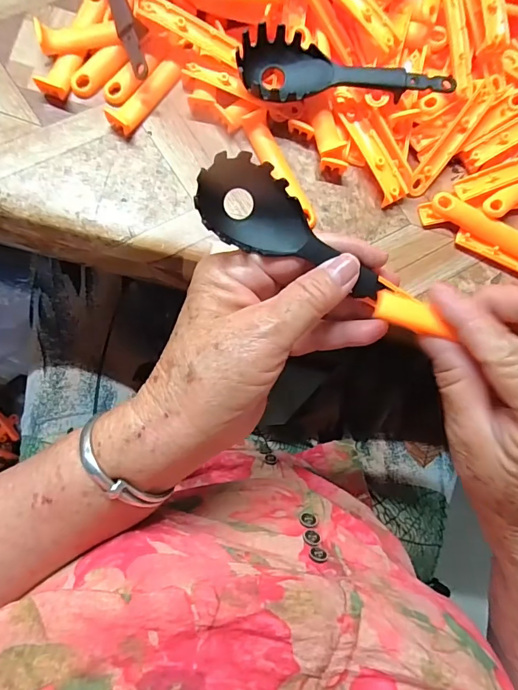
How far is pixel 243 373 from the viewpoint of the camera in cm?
18.3

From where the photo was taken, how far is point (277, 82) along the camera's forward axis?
26.5 centimetres

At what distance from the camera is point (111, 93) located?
26.0 centimetres

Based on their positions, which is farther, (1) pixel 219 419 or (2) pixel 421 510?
(2) pixel 421 510

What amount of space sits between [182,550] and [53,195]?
0.692 ft

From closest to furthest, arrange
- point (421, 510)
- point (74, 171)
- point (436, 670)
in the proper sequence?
point (436, 670), point (74, 171), point (421, 510)

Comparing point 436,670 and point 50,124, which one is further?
point 50,124

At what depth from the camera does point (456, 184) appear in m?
0.28

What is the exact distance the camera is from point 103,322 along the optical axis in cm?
39.5

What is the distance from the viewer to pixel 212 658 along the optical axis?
0.18 metres

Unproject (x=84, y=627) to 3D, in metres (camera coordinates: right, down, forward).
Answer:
(-0.068, 0.110, 0.168)

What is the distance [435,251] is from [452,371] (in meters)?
0.10

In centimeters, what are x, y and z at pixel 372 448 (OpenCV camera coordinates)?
(11.0, 10.0, 41.7)

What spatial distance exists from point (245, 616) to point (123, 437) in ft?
0.30

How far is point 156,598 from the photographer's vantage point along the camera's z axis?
0.574 ft

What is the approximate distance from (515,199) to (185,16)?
0.23 metres

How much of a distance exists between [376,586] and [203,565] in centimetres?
10.8

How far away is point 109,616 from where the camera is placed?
170 mm

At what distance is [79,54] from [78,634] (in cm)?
30.4

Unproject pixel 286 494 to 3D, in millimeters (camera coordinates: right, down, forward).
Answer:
(19, 103, 295)

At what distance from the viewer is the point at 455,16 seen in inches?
10.36

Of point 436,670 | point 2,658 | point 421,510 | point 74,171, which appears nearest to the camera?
point 2,658

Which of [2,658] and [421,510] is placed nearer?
[2,658]
